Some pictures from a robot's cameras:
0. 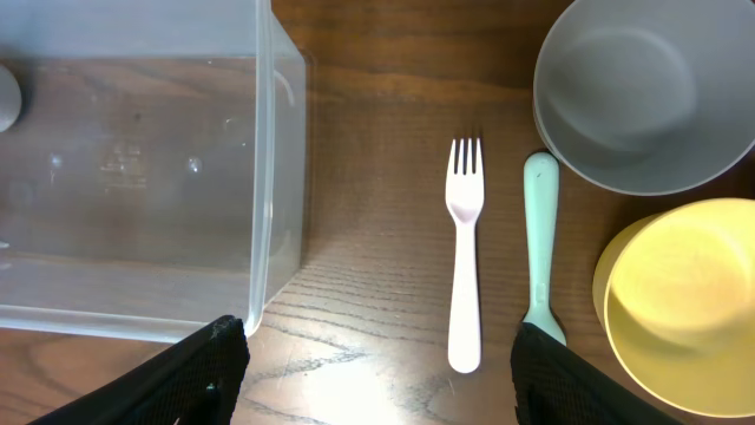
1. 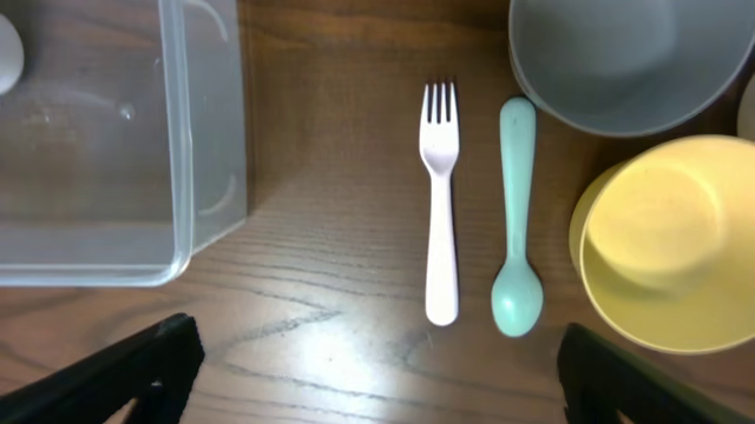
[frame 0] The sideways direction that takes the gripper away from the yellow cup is left.
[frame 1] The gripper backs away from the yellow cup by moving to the left.
